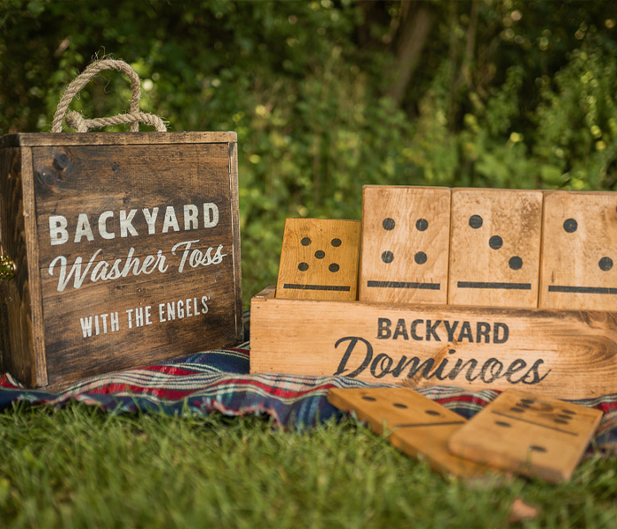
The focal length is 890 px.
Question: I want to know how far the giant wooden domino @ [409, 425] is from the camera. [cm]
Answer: 99.4 centimetres

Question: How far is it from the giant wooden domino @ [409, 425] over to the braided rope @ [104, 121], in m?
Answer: 0.583 metres

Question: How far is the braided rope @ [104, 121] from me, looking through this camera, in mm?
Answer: 1210 millimetres

